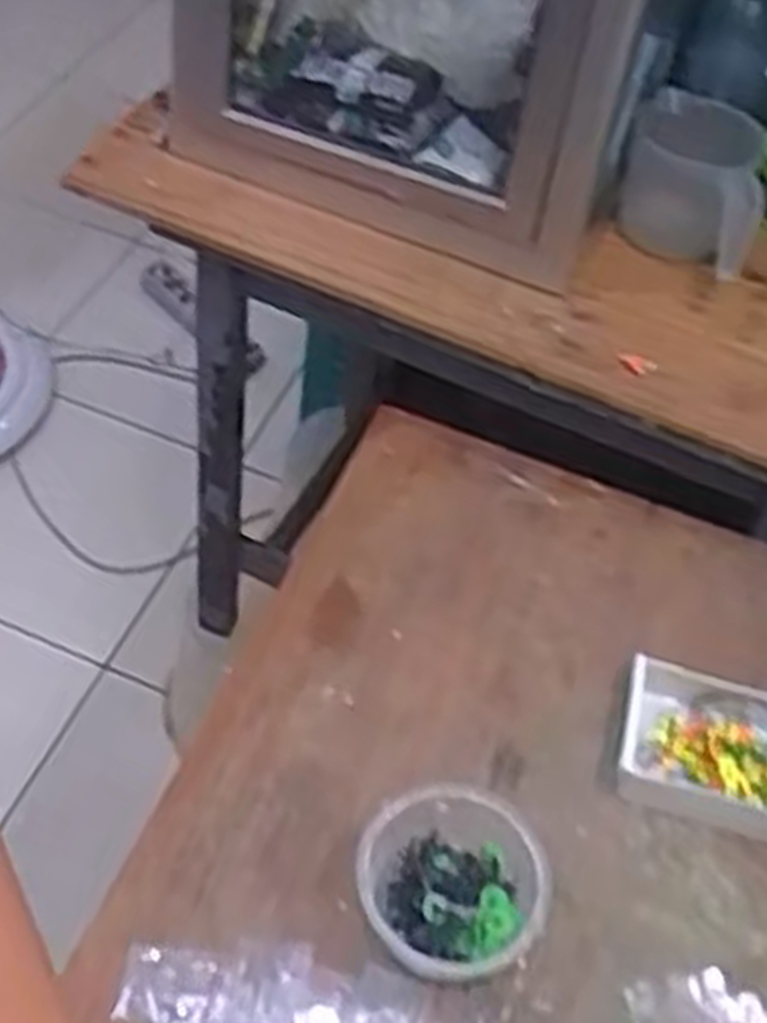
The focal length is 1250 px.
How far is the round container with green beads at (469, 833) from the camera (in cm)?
69.3
